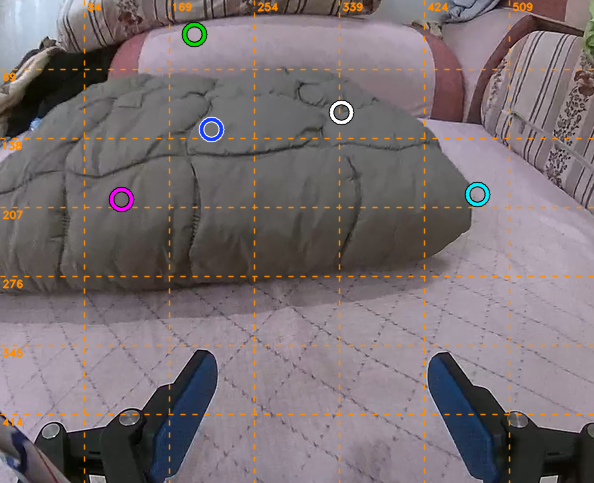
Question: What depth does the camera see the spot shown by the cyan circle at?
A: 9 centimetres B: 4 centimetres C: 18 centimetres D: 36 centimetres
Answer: D

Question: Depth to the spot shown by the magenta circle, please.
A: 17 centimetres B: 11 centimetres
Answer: A

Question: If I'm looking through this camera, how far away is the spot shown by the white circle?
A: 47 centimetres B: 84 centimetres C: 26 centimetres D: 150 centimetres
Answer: C

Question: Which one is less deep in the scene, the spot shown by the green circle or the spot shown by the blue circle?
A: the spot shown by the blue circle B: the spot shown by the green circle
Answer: A

